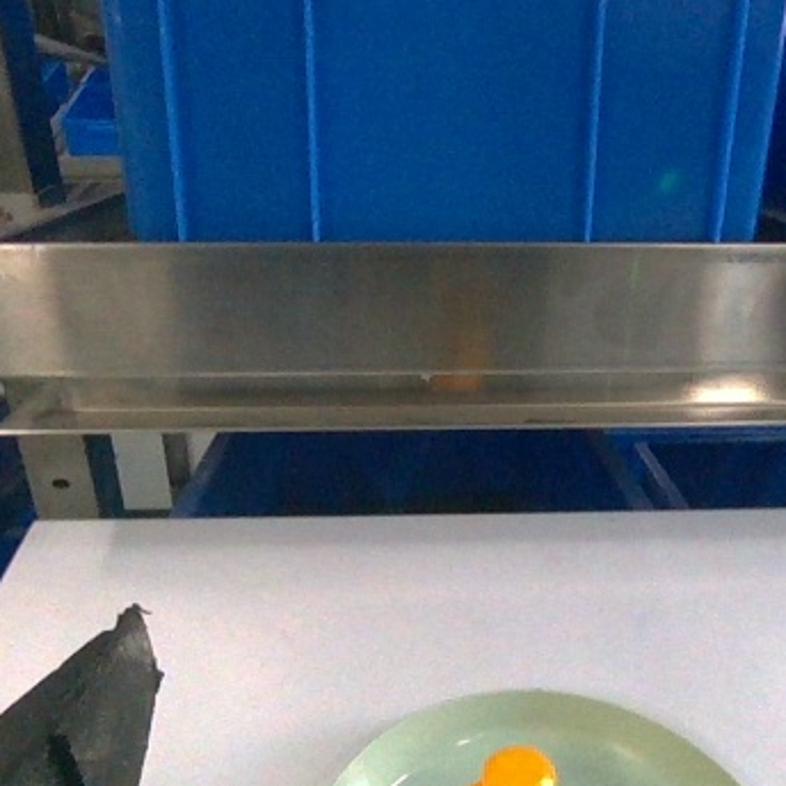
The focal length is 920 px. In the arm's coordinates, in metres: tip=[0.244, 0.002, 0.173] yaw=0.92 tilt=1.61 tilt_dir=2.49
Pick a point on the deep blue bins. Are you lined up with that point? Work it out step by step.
Deep blue bins: at (448, 74)
Spot straight below the gripper: below the picture
Offset right in the picture ≈ -0.001 m
Offset up in the picture ≈ 0.381 m
Picture right, in the arm's axes = (cos(yaw), sin(yaw)) = (cos(0.92), sin(0.92)) = (0.606, 0.796)
Picture up, in the arm's axes = (-sin(yaw), cos(yaw)) = (-0.796, 0.606)
Move = offset right * picture right + offset up * picture up = -0.001 * (0.606, 0.796) + 0.381 * (-0.796, 0.606) = (-0.304, 0.230) m
New position = tip + move = (0.244, 0.002) + (-0.304, 0.230) = (-0.060, 0.232) m
Distance to move = sqrt((-0.304)^2 + 0.230^2) = 0.381 m
Lined up (within 0.02 m)? 0.381 >= 0.02, so no
